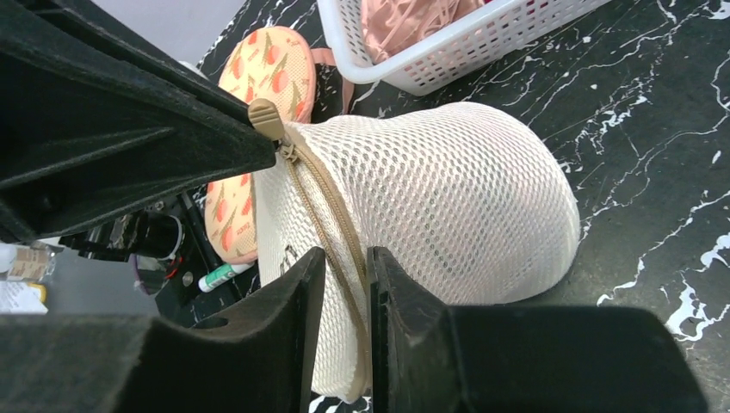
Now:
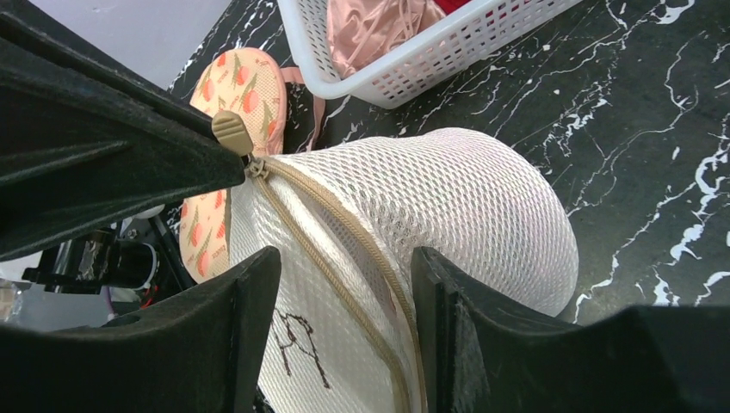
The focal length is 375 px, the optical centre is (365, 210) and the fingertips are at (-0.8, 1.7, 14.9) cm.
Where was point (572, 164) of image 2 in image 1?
[604, 162]
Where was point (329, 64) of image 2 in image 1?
[361, 48]
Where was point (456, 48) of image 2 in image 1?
[493, 37]
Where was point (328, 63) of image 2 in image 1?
[360, 46]
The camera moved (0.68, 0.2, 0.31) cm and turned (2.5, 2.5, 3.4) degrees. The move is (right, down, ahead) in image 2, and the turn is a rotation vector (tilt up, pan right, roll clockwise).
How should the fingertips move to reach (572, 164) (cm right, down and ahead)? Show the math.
Same point in image 1: (604, 162)
Lens distortion: small
Without the rotation = (604, 162) rotated by (-2.5, -2.5, -3.4) degrees = (578, 166)
Shift in x = 578 − 572 = 6 px, too small to triangulate
Depth ≈ 30.4 cm
Right of the camera ≈ 17.0 cm
Down from the camera ≈ -3.7 cm
Offset = (right, down, depth) − fingertips = (17.0, -3.7, 30.4) − (-0.8, 1.7, 14.9) = (17.8, -5.4, 15.5) cm
Between the fingers? no
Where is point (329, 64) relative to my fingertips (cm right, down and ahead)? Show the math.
Same point in image 1: (361, 48)
Lens distortion: small
Without the rotation = (361, 48) rotated by (-2.5, -2.5, -3.4) degrees = (336, 68)
Shift in x = 336 − 329 = 7 px, too small to triangulate
Depth ≈ 35.7 cm
Right of the camera = (x − centre x) × depth / focal length = (329 − 365) × 35.7 / 375 = -3.4 cm
Down from the camera = (y − centre y) × depth / focal length = (64 − 210) × 35.7 / 375 = -13.9 cm
Offset = (right, down, depth) − fingertips = (-3.4, -13.9, 35.7) − (-0.8, 1.7, 14.9) = (-2.6, -15.6, 20.8) cm
Between the fingers? no
